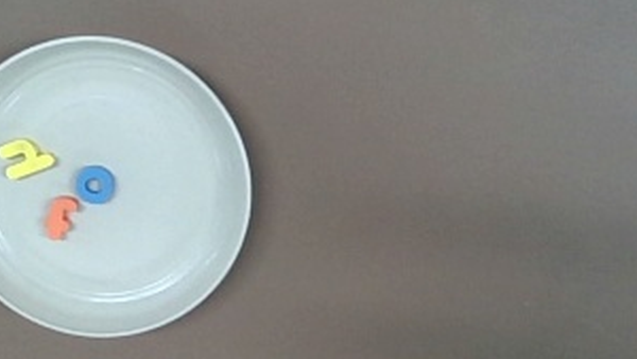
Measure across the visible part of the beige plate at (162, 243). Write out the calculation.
Real size ~ 20.2 cm
Edges: (96, 37), (96, 336)
Apparent size = 336 - 37 = 299 px
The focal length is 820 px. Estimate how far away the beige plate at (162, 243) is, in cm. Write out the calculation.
Distance = focal length * real size / apparent size = 820 * 20.2 / 299 = 55.4 cm
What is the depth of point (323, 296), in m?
0.569
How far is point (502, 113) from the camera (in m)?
0.537
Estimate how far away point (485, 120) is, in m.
0.538
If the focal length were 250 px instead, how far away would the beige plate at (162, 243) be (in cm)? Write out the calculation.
Distance = focal length * real size / apparent size = 250 * 20.2 / 299 = 16.9 cm
